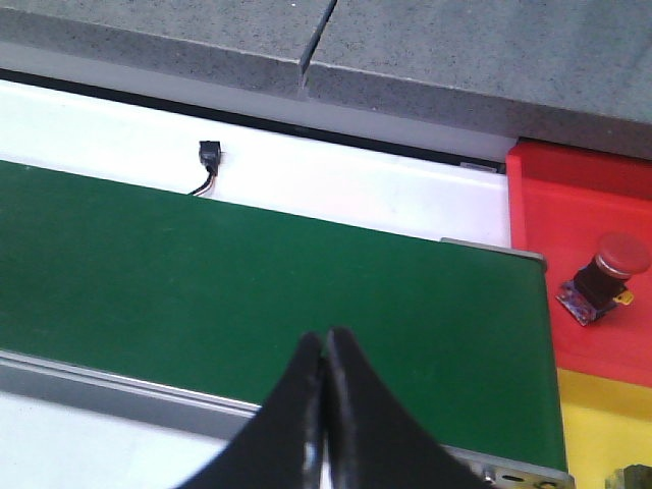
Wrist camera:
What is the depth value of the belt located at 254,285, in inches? The camera is separated from the belt located at 254,285 by 13.3 in.
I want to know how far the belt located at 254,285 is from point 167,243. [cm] Between the belt located at 254,285 and point 167,243, the distance is 7.1 cm.
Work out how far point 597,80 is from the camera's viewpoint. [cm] In camera coordinates, point 597,80 has a depth of 48.6 cm.
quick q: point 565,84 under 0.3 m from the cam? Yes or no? No.
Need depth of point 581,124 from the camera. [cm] Point 581,124 has a depth from the camera of 46.2 cm.
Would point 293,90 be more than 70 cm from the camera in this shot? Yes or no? No.
